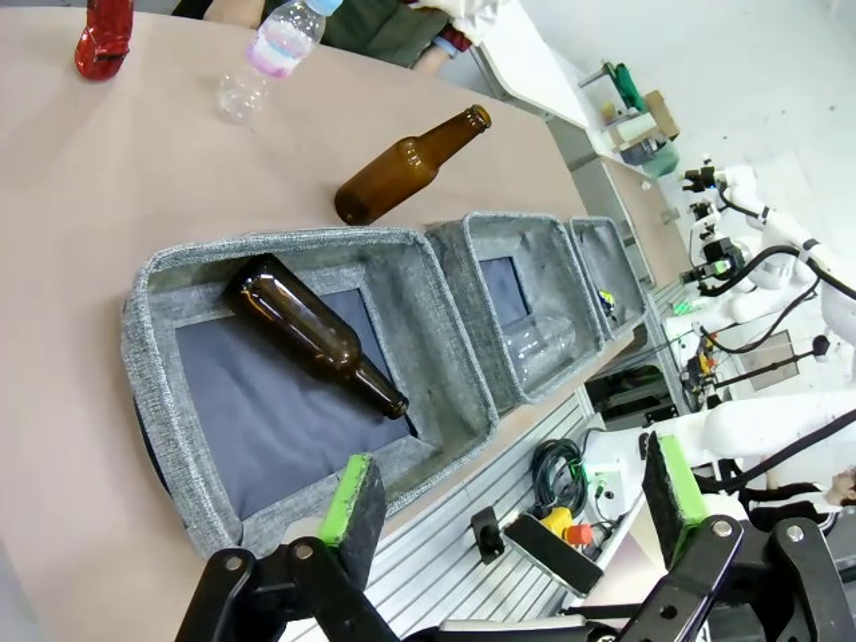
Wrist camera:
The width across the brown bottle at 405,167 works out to 5.1 cm.
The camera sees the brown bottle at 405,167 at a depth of 44.7 cm.
